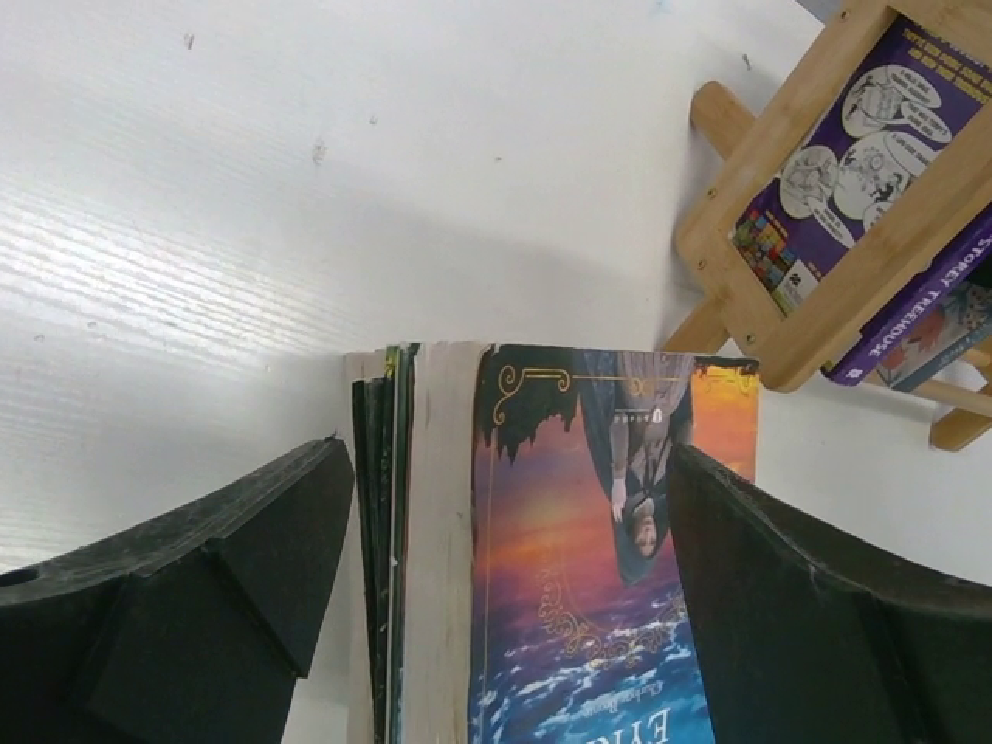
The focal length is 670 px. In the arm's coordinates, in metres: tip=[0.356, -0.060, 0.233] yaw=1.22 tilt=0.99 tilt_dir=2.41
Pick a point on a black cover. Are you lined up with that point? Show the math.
Black cover: pixel (862, 650)
Where the gripper would land if lowered straight down: (403, 430)
Offset right in the image: about -0.012 m (as if seen from straight overhead; perspective puts the point's pixel right of the landing spot)
Offset up in the image: about -0.007 m
Image right, in the arm's axes = (cos(yaw), sin(yaw)) = (cos(1.22), sin(1.22)) = (0.344, 0.939)
Image up, in the arm's axes = (-sin(yaw), cos(yaw)) = (-0.939, 0.344)
Move = offset right * image right + offset up * image up = -0.012 * (0.344, 0.939) + (-0.007) * (-0.939, 0.344) = (0.002, -0.014) m
Goal = tip + move = (0.356, -0.060) + (0.002, -0.014) = (0.358, -0.074) m
Length of the move = sqrt(0.002^2 + (-0.014)^2) = 0.014 m
Lined up (within 0.02 m)? 0.014 < 0.02, so yes
